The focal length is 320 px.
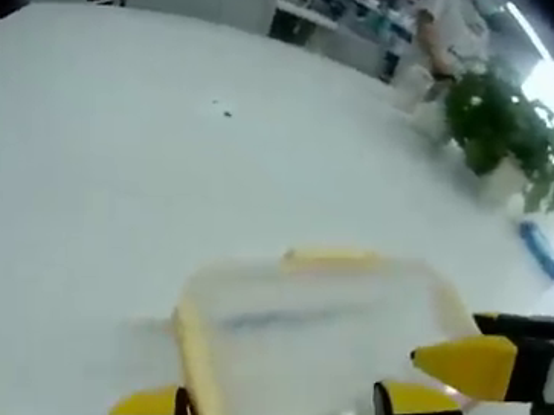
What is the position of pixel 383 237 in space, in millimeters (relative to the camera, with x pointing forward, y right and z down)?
(335, 115, 31)

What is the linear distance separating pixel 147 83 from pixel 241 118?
142 millimetres

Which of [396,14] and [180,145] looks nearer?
[180,145]

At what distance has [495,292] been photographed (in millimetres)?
358

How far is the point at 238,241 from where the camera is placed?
25.0cm

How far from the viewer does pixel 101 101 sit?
32.1cm

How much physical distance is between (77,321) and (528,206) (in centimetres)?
83.9

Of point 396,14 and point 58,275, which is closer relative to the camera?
point 58,275

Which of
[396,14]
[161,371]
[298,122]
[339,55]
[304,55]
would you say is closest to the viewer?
[161,371]

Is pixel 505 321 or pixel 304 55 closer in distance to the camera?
pixel 505 321

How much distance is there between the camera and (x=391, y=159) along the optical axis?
518 millimetres

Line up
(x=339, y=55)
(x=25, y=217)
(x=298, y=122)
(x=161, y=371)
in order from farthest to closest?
(x=339, y=55) > (x=298, y=122) > (x=25, y=217) > (x=161, y=371)

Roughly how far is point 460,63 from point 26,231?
1.556m

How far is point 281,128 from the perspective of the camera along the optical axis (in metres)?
0.429

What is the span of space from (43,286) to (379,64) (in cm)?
280.4

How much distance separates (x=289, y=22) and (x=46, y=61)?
8.331ft

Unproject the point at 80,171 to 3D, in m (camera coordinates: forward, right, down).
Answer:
(0.236, -0.165, -0.034)

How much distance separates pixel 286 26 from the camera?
8.088 ft

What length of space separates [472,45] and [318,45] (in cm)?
147.8

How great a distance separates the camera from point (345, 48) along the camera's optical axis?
93.39 inches

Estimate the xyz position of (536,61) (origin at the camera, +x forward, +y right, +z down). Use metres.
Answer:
(3.382, 3.897, -2.368)

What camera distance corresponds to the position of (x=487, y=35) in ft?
3.916

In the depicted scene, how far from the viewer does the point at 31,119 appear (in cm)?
25.6
